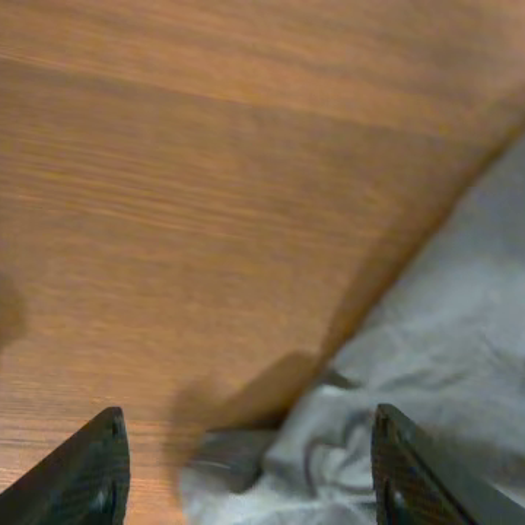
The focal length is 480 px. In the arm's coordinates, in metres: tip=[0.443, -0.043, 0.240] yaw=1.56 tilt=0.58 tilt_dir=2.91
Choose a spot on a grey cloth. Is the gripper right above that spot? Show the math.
Grey cloth: at (509, 344)
Going straight down, the gripper lands at: (201, 348)
Gap right in the image ≈ 0.243 m
Gap up in the image ≈ 0.004 m
Image right, in the arm's axes = (cos(yaw), sin(yaw)) = (cos(1.56), sin(1.56)) = (0.011, 1.000)
Image up, in the arm's axes = (-sin(yaw), cos(yaw)) = (-1.000, 0.011)
Move = gap right · image right + gap up · image up = 0.243 · (0.011, 1.000) + 0.004 · (-1.000, 0.011) = (-0.001, 0.243) m
New position = tip + move = (0.443, -0.043) + (-0.001, 0.243) = (0.442, 0.200) m
Distance to move = √((-0.001)² + 0.243²) = 0.243 m
Lined up (within 0.02 m)? 0.243 ≥ 0.02, so no
